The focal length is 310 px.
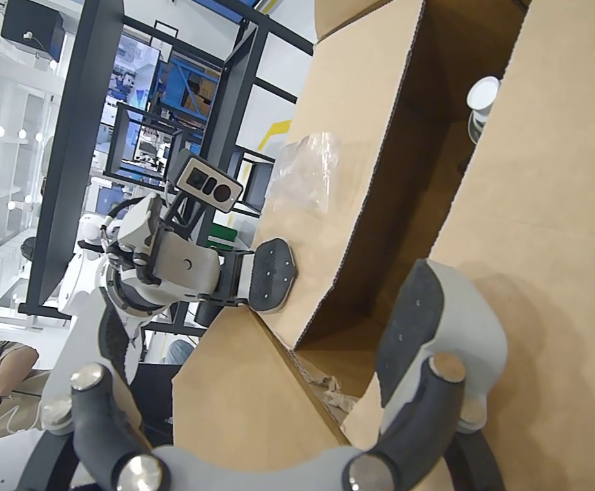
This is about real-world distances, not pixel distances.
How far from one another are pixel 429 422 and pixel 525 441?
46 mm

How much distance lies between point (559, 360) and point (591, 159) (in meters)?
0.056

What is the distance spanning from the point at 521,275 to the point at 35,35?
4160mm

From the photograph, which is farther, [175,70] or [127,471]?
[175,70]

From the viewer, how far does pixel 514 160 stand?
0.346ft

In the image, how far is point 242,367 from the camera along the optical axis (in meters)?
0.224

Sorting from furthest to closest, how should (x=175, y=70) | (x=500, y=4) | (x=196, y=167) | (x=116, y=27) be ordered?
(x=175, y=70)
(x=116, y=27)
(x=196, y=167)
(x=500, y=4)

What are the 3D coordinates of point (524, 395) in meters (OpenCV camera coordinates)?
(0.066, 0.044, 0.090)

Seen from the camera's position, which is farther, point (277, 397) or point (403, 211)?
point (403, 211)

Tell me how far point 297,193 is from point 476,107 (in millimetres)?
124

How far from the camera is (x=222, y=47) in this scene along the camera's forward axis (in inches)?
142.16

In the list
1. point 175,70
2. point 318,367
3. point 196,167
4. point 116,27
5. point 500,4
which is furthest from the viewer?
point 175,70

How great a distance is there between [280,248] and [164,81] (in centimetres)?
344.5

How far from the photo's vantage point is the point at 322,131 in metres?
0.217

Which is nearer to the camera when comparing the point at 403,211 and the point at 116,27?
the point at 403,211

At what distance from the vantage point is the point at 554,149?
0.312 feet

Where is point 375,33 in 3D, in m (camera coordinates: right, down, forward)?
(0.048, -0.129, 0.191)

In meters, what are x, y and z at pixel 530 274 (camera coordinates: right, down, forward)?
(0.070, 0.009, 0.096)

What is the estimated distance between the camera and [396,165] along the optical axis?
1.046ft

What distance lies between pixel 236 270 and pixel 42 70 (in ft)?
17.601

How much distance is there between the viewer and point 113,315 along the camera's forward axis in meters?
0.094

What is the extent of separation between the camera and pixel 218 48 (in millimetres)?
3598

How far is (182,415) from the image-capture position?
0.828 feet
